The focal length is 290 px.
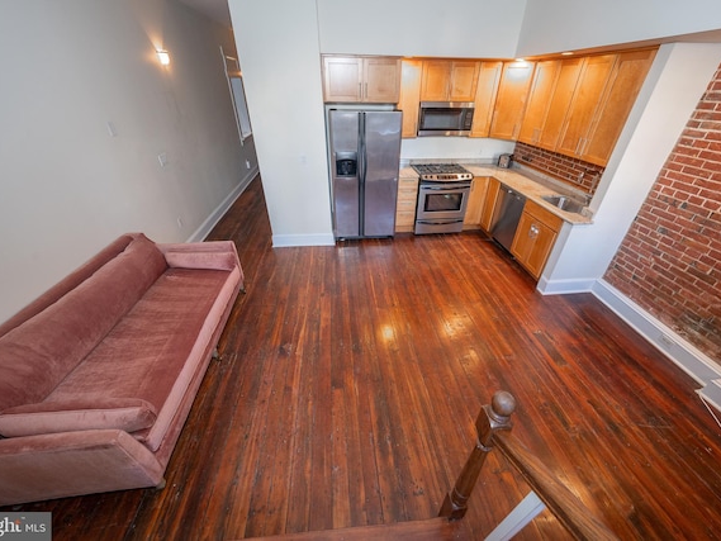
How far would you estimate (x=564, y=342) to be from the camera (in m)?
2.54

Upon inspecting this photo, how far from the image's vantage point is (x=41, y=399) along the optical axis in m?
1.63

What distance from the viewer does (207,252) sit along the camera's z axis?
2736mm

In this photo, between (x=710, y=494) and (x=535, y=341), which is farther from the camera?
(x=535, y=341)

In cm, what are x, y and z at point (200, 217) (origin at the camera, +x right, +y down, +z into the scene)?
(-231, -78, 431)

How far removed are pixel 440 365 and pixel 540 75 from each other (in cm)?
357

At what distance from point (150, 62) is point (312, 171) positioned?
2051 millimetres

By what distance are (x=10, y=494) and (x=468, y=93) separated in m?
5.15

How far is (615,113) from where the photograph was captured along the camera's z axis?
2.48 m

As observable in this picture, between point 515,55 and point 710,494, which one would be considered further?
point 515,55

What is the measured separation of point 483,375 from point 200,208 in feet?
13.9

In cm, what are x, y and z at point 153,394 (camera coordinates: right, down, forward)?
(-116, 70, 168)

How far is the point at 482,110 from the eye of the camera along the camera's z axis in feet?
12.7

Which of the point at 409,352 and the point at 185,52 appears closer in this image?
the point at 409,352

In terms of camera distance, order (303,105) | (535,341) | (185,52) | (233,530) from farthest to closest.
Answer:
(185,52), (303,105), (535,341), (233,530)

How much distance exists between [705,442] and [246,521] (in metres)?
2.82

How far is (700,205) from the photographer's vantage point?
2.18 meters

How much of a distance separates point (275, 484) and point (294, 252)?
275 cm

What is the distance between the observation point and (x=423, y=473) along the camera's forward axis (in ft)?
5.55

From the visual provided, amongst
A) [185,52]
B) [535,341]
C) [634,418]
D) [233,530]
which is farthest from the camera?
[185,52]

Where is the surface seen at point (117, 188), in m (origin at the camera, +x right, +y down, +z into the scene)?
(-2.20, -0.75, 2.71)

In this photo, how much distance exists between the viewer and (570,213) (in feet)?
9.34

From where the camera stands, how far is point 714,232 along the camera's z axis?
2110mm
